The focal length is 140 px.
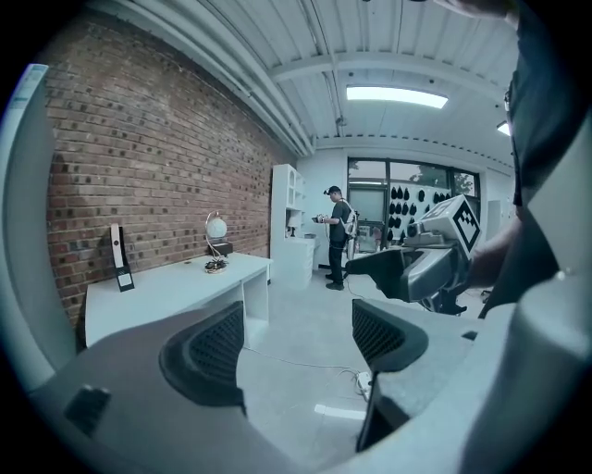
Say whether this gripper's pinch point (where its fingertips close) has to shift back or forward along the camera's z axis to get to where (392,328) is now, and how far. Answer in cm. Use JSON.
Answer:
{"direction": "back", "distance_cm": 6.0}

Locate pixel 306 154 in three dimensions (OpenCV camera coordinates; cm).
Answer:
(17.1, -170.6, 267.1)

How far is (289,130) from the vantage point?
188.0 cm

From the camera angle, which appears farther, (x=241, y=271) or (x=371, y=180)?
(x=371, y=180)

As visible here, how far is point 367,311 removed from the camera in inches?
2.73

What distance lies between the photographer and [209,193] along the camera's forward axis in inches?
44.48

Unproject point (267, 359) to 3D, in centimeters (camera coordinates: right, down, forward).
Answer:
(-24.3, 98.5, 87.6)

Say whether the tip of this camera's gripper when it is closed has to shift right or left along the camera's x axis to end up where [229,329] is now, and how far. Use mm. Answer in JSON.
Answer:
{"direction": "left", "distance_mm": 46}

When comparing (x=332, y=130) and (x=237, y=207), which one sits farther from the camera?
(x=332, y=130)

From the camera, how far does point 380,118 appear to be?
68.54 inches

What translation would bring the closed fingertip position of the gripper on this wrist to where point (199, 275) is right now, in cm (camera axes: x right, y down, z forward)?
(-63.4, 19.9, 64.6)

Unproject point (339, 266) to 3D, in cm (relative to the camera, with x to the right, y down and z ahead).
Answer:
(62.7, 47.3, 207.9)

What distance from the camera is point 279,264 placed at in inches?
83.67

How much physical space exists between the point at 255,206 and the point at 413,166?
3.47 m

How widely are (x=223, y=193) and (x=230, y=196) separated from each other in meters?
0.11

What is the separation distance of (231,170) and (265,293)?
130.5cm

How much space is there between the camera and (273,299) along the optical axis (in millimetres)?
1750

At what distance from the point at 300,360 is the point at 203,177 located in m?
1.73

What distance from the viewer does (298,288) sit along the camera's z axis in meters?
2.06

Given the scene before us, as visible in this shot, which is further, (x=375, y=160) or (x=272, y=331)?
(x=375, y=160)

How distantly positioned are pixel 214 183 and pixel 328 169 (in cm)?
238.2

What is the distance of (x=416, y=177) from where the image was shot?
2.47 meters

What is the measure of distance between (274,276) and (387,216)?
2.63 meters

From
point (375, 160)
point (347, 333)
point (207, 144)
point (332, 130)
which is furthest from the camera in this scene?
point (375, 160)

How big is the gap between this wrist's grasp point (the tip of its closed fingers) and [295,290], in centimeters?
207.4

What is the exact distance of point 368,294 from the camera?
6.294 ft

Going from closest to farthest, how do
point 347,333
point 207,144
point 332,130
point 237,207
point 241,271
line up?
point 241,271 → point 207,144 → point 347,333 → point 237,207 → point 332,130
